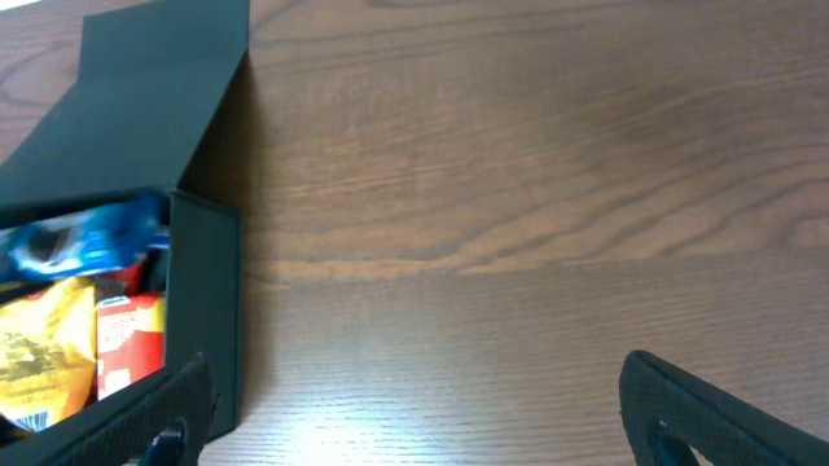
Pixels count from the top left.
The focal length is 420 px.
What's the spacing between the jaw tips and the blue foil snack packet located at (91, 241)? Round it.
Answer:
0.32 m.
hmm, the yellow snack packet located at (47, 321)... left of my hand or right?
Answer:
Left.
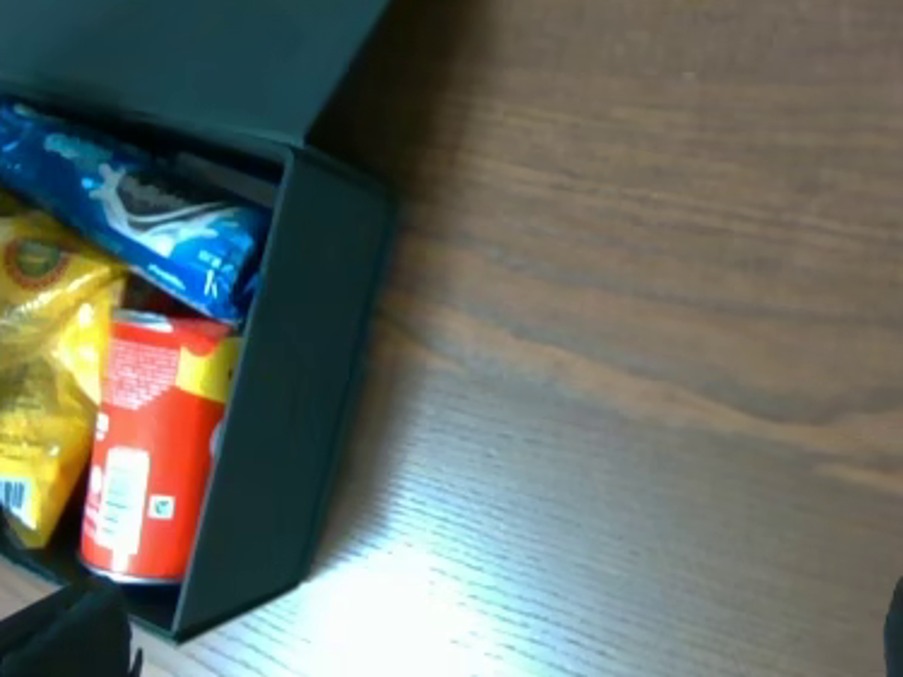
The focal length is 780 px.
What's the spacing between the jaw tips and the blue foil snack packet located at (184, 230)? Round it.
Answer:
0.22 m.
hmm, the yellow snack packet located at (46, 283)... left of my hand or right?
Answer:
Left.
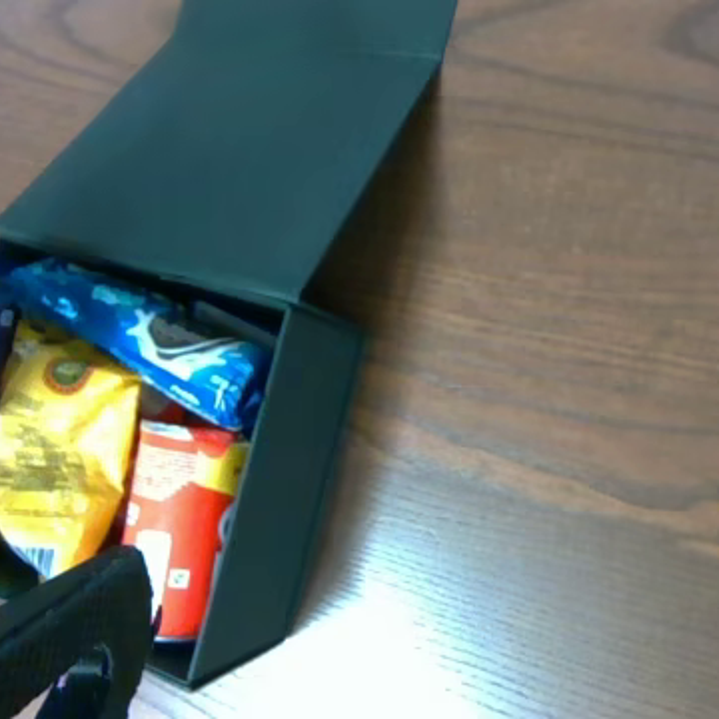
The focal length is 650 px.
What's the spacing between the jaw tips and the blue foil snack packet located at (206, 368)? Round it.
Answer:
0.24 m.
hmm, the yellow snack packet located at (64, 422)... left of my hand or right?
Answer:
Left.
